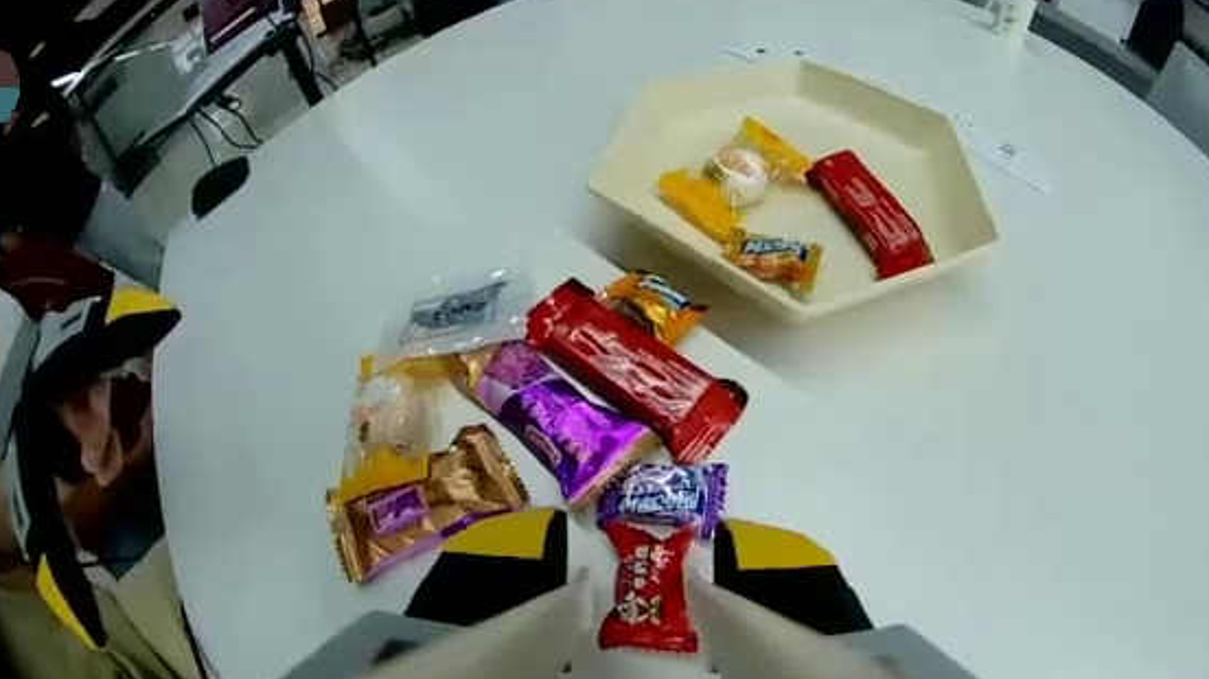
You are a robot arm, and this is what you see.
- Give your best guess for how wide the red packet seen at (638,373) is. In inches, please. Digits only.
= 1.2
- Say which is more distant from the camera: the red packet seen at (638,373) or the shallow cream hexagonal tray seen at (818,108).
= shallow cream hexagonal tray
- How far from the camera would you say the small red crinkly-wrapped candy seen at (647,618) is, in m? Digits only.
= 0.119
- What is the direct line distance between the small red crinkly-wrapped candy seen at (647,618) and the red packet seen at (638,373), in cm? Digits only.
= 8.6
